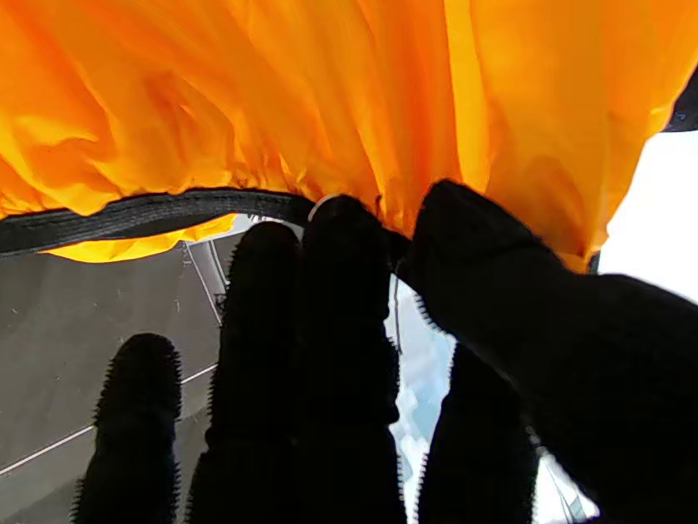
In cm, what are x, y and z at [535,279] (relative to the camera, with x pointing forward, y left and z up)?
(6.2, -2.6, -0.2)

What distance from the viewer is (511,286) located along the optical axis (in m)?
0.063

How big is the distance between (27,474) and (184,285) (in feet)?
0.808

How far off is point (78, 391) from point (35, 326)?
3.14 inches

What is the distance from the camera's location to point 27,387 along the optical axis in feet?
1.521

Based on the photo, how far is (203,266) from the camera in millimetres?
610

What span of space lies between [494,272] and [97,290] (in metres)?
0.548

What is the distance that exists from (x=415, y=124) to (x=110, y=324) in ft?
1.672

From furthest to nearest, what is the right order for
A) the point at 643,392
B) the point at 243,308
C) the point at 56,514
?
the point at 56,514, the point at 243,308, the point at 643,392

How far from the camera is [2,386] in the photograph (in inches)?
17.82

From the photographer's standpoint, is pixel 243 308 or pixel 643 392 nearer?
pixel 643 392

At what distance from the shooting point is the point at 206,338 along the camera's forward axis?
59.1cm

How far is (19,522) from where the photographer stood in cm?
43.8

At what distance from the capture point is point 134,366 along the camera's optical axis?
11.8cm

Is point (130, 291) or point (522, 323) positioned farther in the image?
point (130, 291)

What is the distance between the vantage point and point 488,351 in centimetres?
6.5

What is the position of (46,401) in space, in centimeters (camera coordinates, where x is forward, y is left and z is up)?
(47.0, 30.5, -14.1)

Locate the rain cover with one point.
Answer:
(203, 94)
